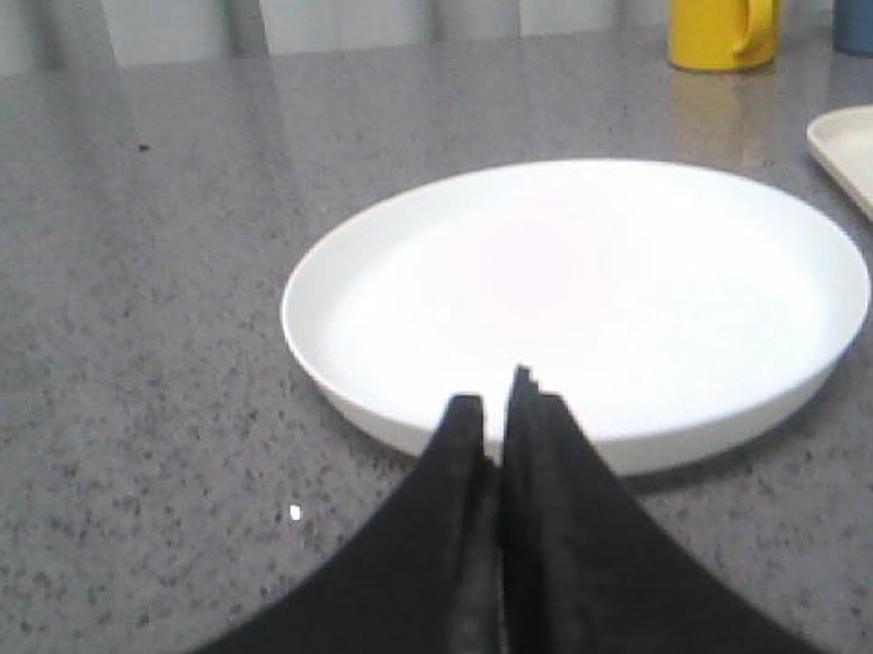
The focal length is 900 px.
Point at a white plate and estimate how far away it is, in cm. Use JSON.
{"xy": [574, 296], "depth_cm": 31.3}
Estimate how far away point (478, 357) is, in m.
0.281
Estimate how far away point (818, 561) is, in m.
0.198
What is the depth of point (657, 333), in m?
0.284
